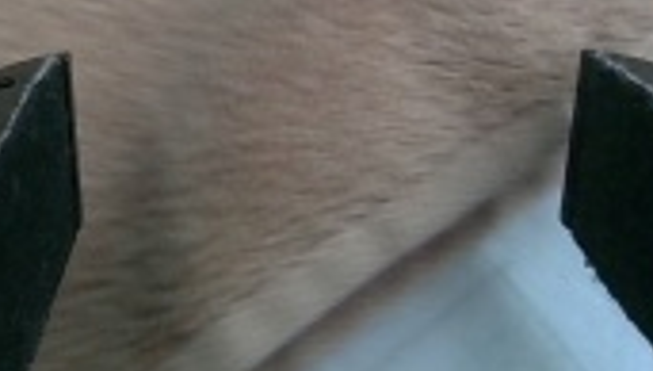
Question: i need the depth for the point at column 120, row 246
Report lengths in mm. Return JSON.
Answer: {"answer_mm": 105}

Question: From where this photo was taken, how far away is the point at column 269, row 200? Report lengths in mm. Return JSON.
Answer: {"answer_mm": 109}

Question: what is distance of the point at column 341, row 139 to the camera
Report lengths in mm. Return JSON.
Answer: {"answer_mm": 113}

Question: Please determine whether the point at column 647, row 78 is closer to the camera than the point at column 223, row 13. Return JSON.
Answer: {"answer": true}

Question: How far is the point at column 345, row 13 from me, looking through this camera? Report lengths in mm. Return JSON.
Answer: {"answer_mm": 124}

Question: How far away from the viewer does the point at column 322, row 254 sit? Report lengths in mm. Return JSON.
Answer: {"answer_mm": 105}

